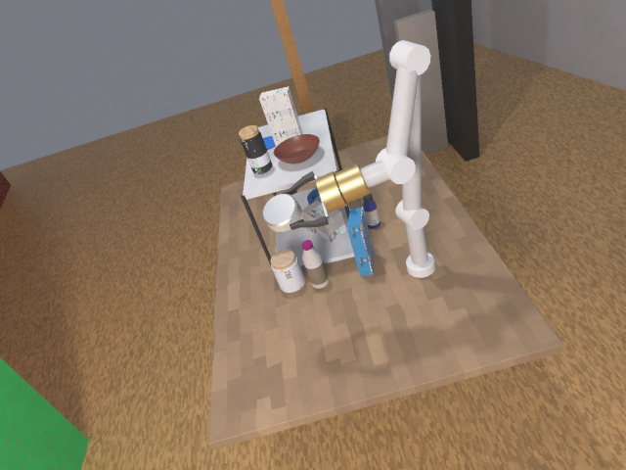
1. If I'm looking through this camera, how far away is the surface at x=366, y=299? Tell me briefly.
Approximately 1.29 metres.
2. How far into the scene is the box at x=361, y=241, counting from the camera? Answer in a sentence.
It's 1.28 metres away.
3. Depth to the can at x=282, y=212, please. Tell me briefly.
Close to 1.03 metres.
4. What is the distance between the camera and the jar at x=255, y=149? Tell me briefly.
About 1.30 metres from the camera.
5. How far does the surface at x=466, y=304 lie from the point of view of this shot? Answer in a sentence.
It's about 1.19 metres away.
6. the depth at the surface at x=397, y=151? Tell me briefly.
About 0.98 metres from the camera.
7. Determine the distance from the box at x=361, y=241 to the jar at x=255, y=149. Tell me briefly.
Looks like 0.39 metres.
